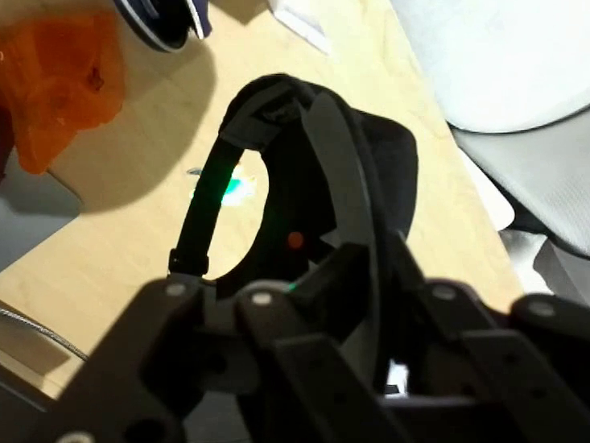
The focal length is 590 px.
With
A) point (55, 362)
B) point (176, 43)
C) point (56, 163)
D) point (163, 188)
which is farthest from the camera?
point (55, 362)

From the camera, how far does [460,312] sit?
4.94 inches

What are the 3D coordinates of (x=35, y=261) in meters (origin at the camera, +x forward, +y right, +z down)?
(0.605, -0.273, 0.042)

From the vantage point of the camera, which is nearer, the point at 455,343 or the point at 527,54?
the point at 455,343

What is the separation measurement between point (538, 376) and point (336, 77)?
0.480 m

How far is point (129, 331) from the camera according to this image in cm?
11.1

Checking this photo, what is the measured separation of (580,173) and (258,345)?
3.039 ft

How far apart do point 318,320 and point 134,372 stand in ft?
0.136

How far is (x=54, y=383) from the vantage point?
73.2 cm

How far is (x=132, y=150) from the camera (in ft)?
1.808

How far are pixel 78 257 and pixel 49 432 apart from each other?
1.852 feet

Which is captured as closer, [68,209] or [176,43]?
[176,43]

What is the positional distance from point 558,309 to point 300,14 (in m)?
0.315

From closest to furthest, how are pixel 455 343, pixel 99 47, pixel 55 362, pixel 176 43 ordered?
1. pixel 455 343
2. pixel 176 43
3. pixel 99 47
4. pixel 55 362

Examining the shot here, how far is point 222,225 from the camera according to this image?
0.631m

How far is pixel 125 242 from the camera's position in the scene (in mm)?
618

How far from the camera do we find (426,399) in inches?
3.96

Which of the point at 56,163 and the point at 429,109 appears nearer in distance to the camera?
the point at 56,163

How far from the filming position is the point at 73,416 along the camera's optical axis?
89mm

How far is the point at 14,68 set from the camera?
1.481 ft

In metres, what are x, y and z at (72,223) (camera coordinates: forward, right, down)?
(0.588, -0.226, 0.002)

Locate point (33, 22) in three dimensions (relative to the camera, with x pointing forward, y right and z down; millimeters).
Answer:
(457, -208, -159)

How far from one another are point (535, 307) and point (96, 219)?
0.527 m
